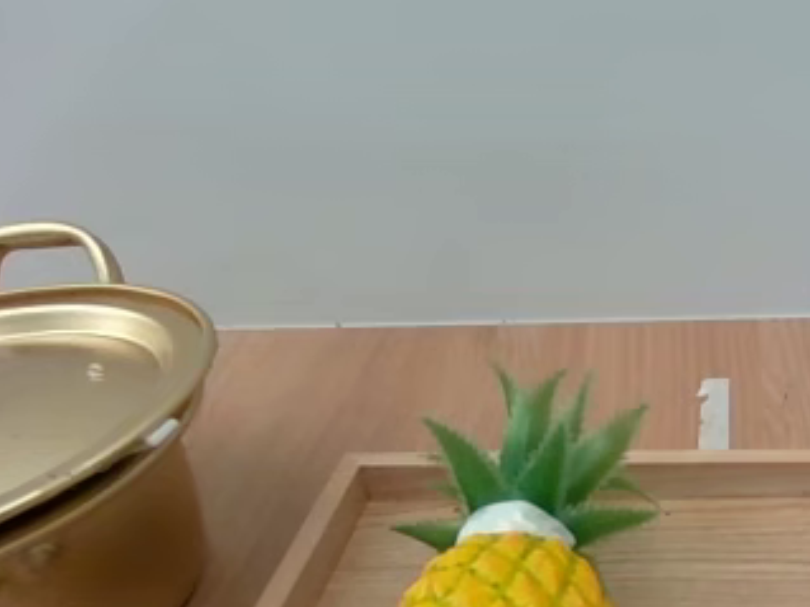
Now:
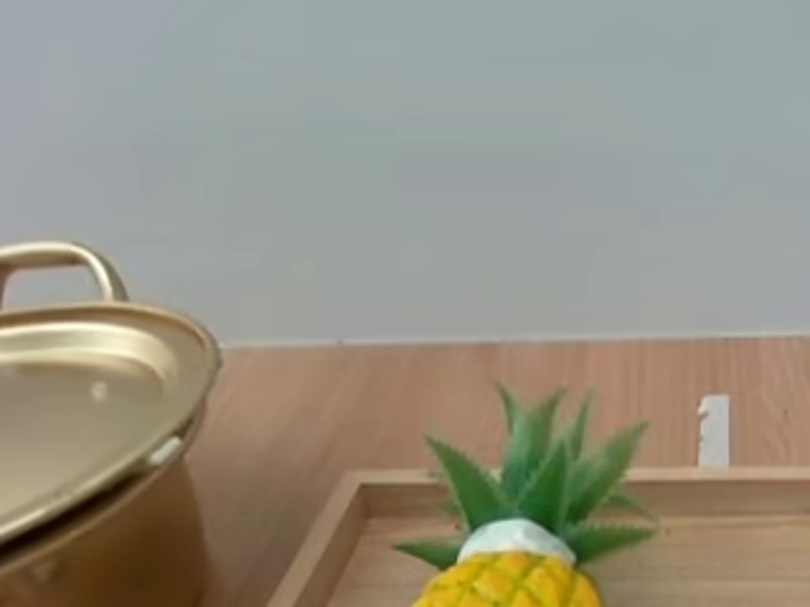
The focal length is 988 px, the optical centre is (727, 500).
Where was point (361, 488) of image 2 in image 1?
[360, 470]
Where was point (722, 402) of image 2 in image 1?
[722, 385]
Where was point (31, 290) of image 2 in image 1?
[27, 271]
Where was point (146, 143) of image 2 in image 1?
[141, 123]
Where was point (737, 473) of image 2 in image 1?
[737, 456]
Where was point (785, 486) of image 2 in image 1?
[786, 468]
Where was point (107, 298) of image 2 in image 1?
[103, 279]
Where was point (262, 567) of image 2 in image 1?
[261, 549]
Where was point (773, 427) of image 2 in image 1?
[773, 410]
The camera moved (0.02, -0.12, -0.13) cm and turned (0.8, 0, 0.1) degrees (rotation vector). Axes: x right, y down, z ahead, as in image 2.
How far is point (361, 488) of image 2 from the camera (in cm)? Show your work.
In image 1: (360, 470)
Lens distortion: small
Without the rotation = (360, 470) rotated by (-0.8, 0, -0.1) degrees = (360, 484)
Disparity in y = 484 − 488 = -4 px, too small to triangulate
Depth ≈ 34.7 cm
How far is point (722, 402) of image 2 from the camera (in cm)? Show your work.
In image 1: (722, 385)
Lens distortion: small
Without the rotation = (722, 385) rotated by (-0.8, 0, -0.1) degrees = (722, 399)
Disparity in y = 399 − 402 = -3 px, too small to triangulate
Depth ≈ 43.4 cm
